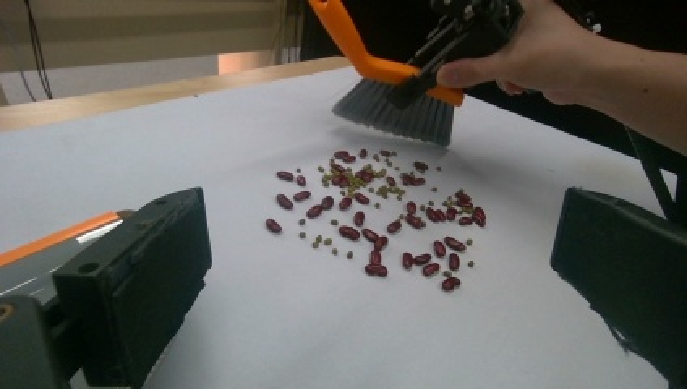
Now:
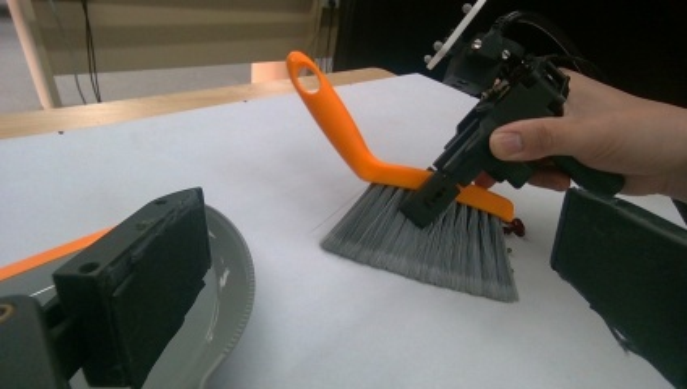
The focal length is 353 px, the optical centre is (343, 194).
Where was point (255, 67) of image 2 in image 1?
[221, 58]
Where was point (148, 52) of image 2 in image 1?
[102, 46]
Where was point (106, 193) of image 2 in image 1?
[27, 205]
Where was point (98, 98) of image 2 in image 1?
[49, 95]
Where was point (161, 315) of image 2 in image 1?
on the gripper
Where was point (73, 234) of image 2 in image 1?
out of view
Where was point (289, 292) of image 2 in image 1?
[233, 304]
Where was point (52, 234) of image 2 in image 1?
out of view
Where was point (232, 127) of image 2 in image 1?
[180, 124]
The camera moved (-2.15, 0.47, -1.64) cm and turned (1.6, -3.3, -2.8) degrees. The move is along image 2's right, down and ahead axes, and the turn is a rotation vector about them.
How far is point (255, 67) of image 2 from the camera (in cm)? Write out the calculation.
Match in image 1: (221, 58)
Lens distortion: small
With the camera's turn undone = (221, 58) rotated by (-1.6, 3.3, 2.8) degrees = (251, 66)
Shift in x = 251 − 255 = -4 px, too small to triangulate
Estimated depth ≈ 196.8 cm
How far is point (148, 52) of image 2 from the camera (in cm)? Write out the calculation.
Match in image 1: (102, 46)
Lens distortion: small
With the camera's turn undone = (102, 46) rotated by (-1.6, 3.3, 2.8) degrees = (140, 52)
Shift in x = 140 − 148 = -8 px, too small to triangulate
Estimated depth ≈ 135.9 cm
